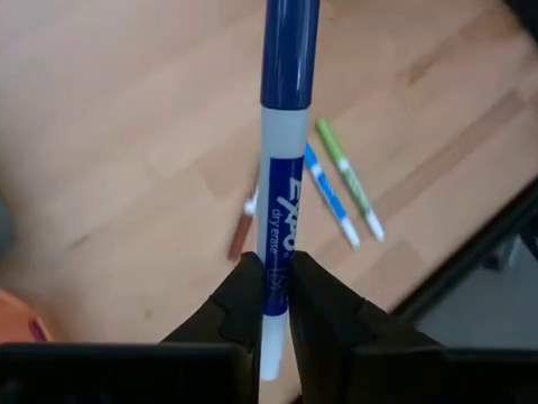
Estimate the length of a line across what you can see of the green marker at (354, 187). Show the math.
True span: about 14.0 cm
Endpoints: (319, 119), (382, 240)
Span in pixels = sqrt((382 - 319)^2 + (240 - 119)^2) = 136 px
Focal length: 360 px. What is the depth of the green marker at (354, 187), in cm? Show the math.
Distance = focal length * true span / span in pixels = 360 * 14.0 / 136 = 37.1 cm
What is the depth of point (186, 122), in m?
0.357
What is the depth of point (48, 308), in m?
0.315
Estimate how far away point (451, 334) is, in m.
0.374
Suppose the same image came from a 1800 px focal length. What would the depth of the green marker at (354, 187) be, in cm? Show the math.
Distance = focal length * true span / span in pixels = 1800 * 14.0 / 136 = 185.3 cm
